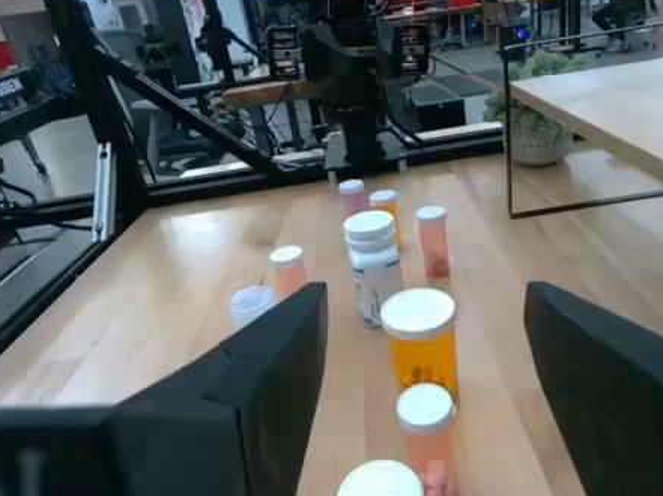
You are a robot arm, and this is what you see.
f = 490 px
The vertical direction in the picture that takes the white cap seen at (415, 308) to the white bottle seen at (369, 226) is up.
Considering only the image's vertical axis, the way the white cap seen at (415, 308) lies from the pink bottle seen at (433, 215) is down.
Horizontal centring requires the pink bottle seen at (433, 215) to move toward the left.
